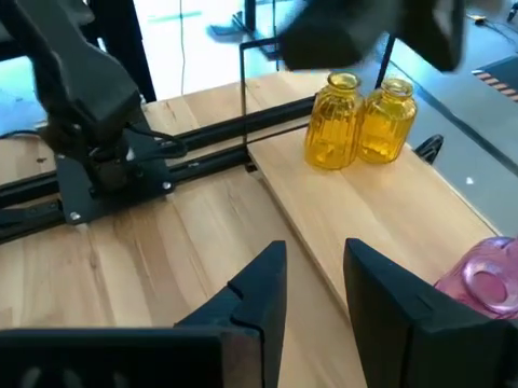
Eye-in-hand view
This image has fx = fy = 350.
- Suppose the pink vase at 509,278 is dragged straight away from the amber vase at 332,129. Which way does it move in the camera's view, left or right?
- right
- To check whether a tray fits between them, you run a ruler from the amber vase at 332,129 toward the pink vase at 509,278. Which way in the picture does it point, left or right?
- right
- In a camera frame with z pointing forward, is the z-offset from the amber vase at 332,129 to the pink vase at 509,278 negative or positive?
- negative
